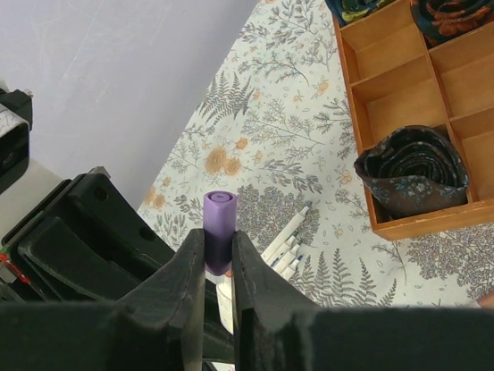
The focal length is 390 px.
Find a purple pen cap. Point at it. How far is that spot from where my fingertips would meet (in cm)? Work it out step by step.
Where the fingertips would meet: at (219, 237), depth ≈ 14.9 cm
Purple pen cap: at (219, 206), depth ≈ 13.6 cm
Forward = object depth − fingertip depth = 13.6 − 14.9 = -1.3 cm
Right of the fingertips ≈ 0.0 cm
Down from the fingertips ≈ -1.2 cm
Total distance = √(forward² + right² + down²) = √((-1.3)² + 0.0² + (-1.2)²) = 1.8 cm
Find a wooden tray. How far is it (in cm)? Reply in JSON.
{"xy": [484, 87], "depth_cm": 38.9}
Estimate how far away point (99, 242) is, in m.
0.202
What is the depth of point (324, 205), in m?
0.475
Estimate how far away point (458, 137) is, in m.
0.377
